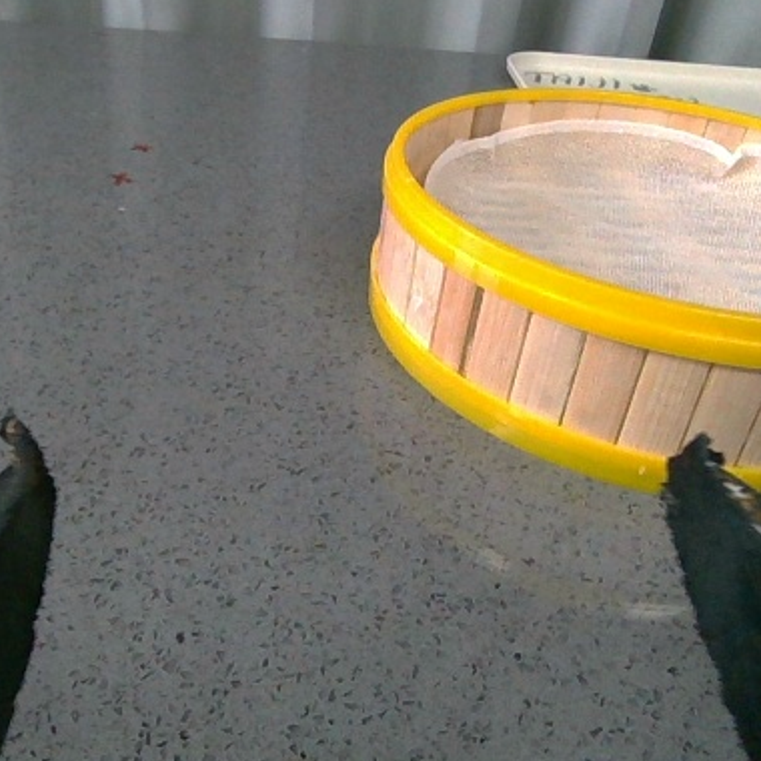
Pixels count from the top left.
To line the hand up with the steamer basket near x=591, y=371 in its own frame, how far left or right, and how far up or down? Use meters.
0.087m to the right, then 0.069m down

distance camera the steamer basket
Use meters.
0.245m

